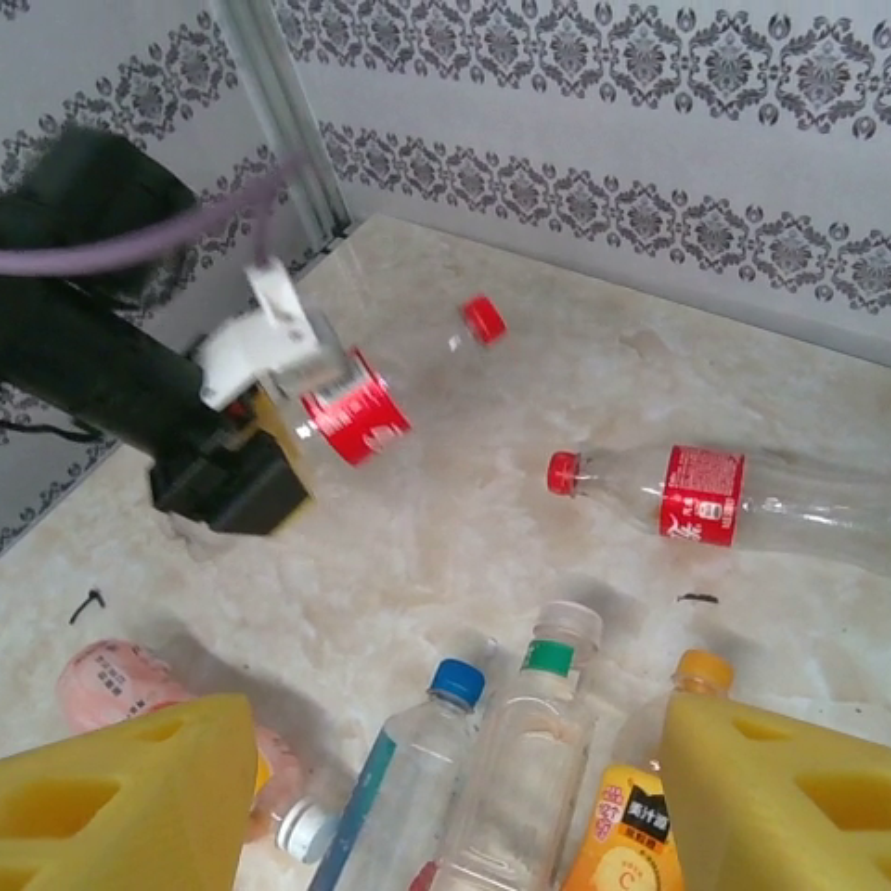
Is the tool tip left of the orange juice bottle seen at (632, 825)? yes
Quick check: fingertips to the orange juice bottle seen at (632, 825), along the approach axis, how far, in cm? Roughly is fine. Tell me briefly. About 17 cm along the axis.
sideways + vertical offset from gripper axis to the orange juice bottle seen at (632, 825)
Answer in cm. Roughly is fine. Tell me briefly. It's 9 cm to the right and 24 cm down.
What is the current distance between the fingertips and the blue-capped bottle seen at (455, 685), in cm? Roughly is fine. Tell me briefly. Around 35 cm, I'd say.
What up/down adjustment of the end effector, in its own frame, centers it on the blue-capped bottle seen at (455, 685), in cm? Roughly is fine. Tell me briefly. Move the gripper 24 cm down.
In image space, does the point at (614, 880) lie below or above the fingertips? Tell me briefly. In the photo, the point at (614, 880) is below the fingertips.
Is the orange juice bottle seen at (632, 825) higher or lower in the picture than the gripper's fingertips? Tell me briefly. The orange juice bottle seen at (632, 825) is lower in the picture.
